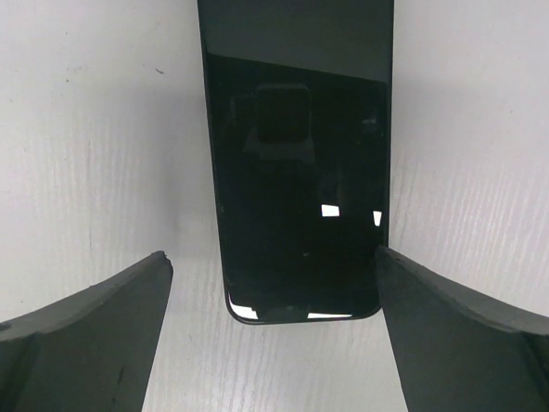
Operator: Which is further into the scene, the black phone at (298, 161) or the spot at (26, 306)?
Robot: spot at (26, 306)
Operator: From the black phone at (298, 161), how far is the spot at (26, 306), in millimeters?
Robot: 151
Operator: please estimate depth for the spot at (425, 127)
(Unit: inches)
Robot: 5.9
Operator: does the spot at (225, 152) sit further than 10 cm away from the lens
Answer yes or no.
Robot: yes
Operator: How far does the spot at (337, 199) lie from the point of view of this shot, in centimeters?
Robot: 15.3
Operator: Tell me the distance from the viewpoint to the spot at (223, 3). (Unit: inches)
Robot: 5.4
